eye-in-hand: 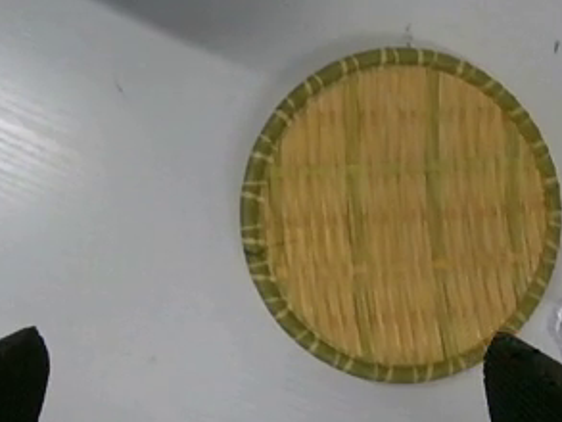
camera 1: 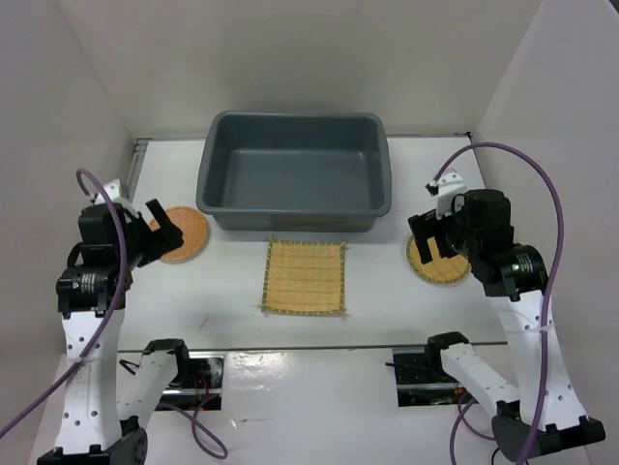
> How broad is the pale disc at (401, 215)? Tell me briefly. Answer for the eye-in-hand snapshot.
17.7 cm wide.
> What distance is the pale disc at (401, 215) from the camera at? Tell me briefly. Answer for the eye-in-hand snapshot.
Looks like 41.0 cm.
